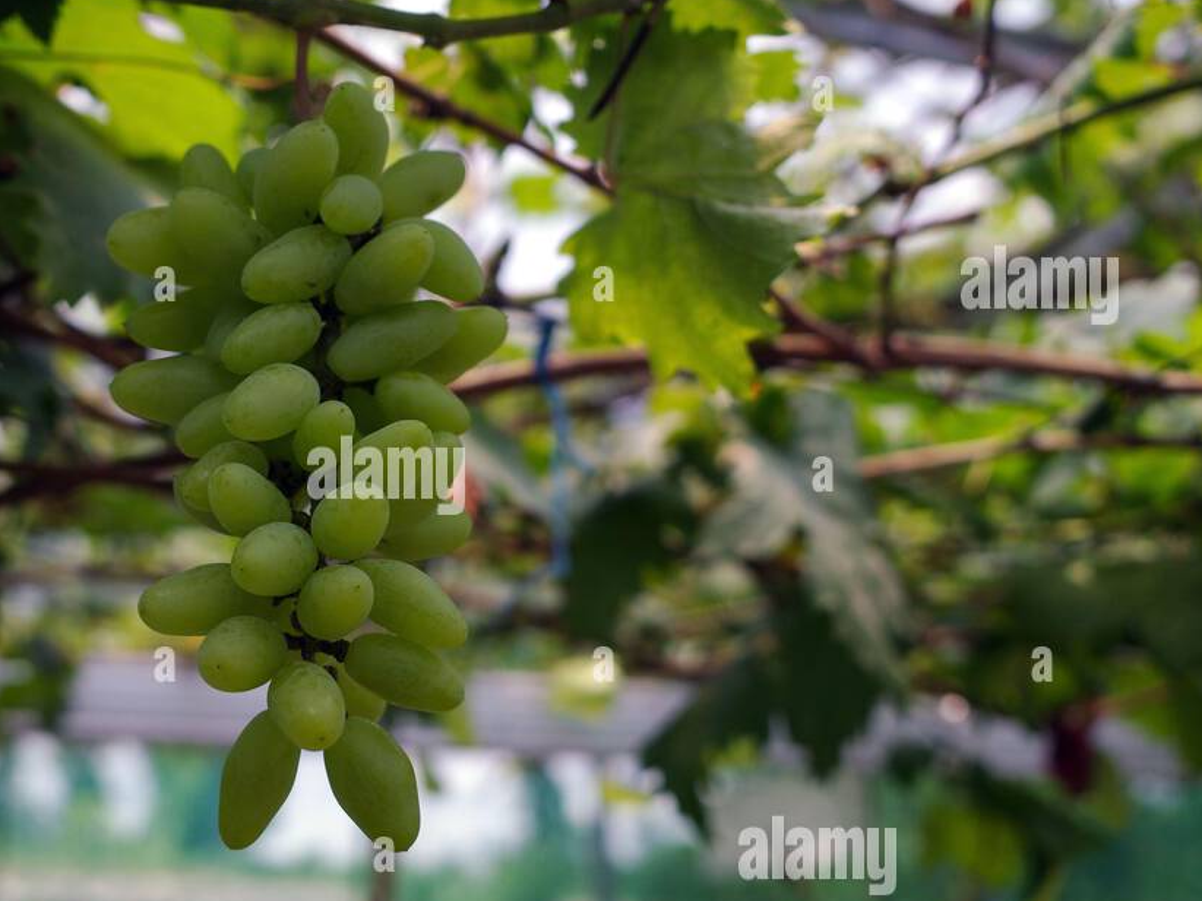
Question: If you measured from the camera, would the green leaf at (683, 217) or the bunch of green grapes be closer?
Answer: the bunch of green grapes

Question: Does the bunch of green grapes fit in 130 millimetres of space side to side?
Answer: yep

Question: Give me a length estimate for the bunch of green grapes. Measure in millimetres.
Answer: 196 millimetres

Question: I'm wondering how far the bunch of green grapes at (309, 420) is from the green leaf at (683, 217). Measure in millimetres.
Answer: 240 millimetres

